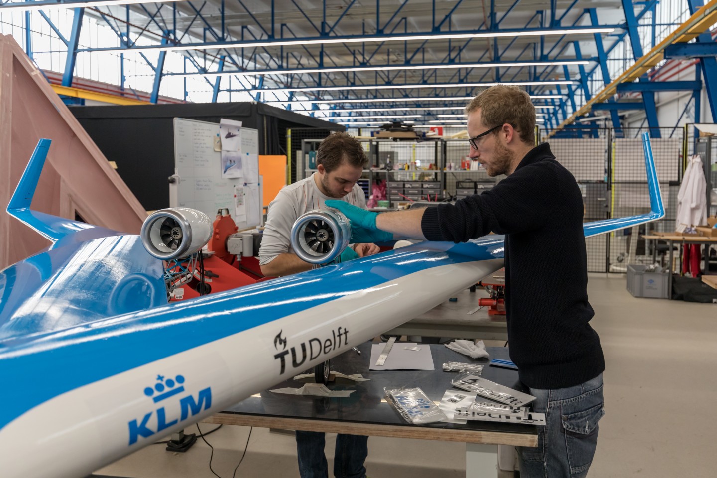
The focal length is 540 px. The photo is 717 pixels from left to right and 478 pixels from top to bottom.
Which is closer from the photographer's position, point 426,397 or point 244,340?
point 244,340

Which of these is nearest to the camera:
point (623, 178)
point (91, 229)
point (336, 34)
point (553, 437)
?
point (553, 437)

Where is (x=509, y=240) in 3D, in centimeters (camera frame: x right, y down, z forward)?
(46, 0, 165)

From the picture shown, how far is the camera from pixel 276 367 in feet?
3.53

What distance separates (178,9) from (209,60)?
724 cm

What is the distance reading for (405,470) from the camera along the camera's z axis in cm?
306

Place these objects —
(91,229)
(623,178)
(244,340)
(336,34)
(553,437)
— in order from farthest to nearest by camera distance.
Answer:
(336,34)
(623,178)
(91,229)
(553,437)
(244,340)

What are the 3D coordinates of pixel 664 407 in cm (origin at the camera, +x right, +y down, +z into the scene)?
(220, 121, 389)

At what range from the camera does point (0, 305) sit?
1.55 meters

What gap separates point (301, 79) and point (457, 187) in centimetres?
1601

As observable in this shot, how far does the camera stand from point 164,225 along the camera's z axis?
1889 mm

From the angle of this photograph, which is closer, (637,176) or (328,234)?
(328,234)

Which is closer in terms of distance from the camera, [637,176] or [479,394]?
[479,394]

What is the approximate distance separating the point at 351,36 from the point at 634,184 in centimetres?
641

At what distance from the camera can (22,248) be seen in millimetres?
3490

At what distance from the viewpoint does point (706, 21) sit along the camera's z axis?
687cm

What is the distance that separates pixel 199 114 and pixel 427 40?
27.6 feet

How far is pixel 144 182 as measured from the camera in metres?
11.4

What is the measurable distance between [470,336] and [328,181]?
1.27 m

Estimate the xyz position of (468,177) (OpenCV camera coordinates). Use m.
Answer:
(2.02, -1.14, 9.92)

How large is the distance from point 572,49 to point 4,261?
2066 centimetres

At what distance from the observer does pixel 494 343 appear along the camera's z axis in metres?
4.93

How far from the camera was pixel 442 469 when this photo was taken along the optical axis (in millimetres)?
3057
